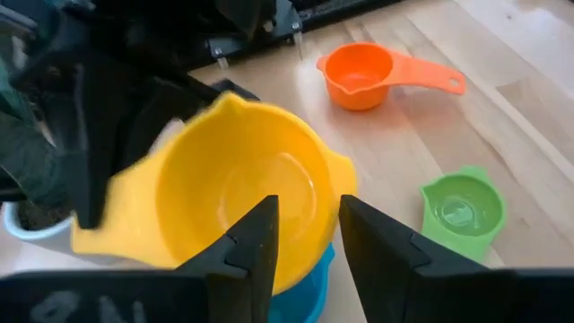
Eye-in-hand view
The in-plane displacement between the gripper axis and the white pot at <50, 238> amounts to 187 millimetres to the left and 73 millimetres down.
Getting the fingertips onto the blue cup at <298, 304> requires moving 4 millimetres to the left, 92 millimetres down and 43 millimetres forward.
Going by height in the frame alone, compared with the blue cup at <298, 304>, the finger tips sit higher.
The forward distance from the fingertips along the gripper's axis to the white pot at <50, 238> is 84 millimetres.
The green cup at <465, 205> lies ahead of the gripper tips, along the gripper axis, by 102 millimetres.
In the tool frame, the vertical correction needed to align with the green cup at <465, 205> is 55 millimetres down.
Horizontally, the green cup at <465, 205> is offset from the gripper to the right.
